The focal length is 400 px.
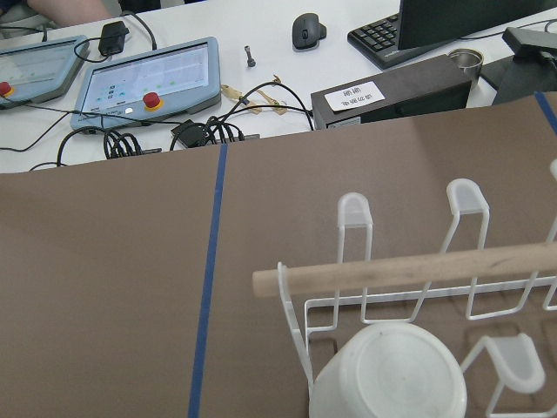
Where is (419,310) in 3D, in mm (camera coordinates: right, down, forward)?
(124, 92, 359)

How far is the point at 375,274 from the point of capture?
0.199 meters

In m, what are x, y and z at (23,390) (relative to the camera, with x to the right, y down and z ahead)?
(-0.241, 0.172, 0.377)

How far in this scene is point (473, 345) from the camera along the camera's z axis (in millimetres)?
335

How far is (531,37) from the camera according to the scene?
63.3 cm

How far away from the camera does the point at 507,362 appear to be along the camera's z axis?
17.8cm

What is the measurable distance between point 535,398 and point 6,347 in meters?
0.484

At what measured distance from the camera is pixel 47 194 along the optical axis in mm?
541

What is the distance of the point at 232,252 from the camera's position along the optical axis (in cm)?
43.3

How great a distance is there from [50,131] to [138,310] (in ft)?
1.895

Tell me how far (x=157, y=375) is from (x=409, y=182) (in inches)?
12.78

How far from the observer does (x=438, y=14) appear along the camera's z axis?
518 millimetres

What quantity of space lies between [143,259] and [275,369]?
195mm

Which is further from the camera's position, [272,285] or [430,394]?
[272,285]

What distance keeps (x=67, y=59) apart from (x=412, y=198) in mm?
861

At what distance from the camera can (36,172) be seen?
22.55 inches

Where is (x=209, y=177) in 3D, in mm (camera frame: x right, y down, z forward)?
(-89, -39, 510)

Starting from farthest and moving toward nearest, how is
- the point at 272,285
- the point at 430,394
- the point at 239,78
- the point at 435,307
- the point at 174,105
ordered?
the point at 239,78, the point at 174,105, the point at 435,307, the point at 272,285, the point at 430,394

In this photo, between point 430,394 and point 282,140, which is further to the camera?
point 282,140

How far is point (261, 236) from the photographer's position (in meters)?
0.440

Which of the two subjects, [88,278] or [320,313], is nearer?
[320,313]

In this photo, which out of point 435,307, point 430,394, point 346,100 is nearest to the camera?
point 430,394

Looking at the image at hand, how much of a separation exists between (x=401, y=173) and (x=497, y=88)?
1.111ft
